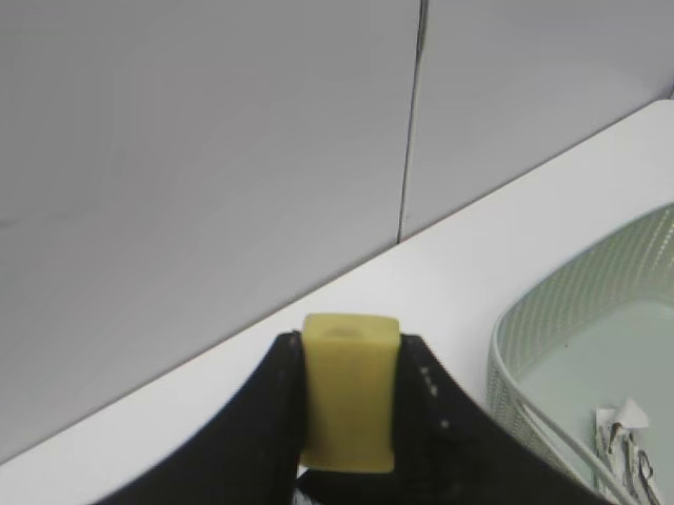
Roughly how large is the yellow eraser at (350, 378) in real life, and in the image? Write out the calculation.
Actual size ~ 3.3 cm
Edge pixels: (350, 471), (351, 315)
Size in the image = sqrt((351 - 350)**2 + (471 - 315)**2) = 156 px
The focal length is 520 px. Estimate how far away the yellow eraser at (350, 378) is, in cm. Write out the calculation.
Depth = focal length * actual size / size in the image = 520 * 3.3 / 156 = 11.0 cm
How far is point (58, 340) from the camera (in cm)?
27.7
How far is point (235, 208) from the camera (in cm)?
29.3
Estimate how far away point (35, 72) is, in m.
0.194
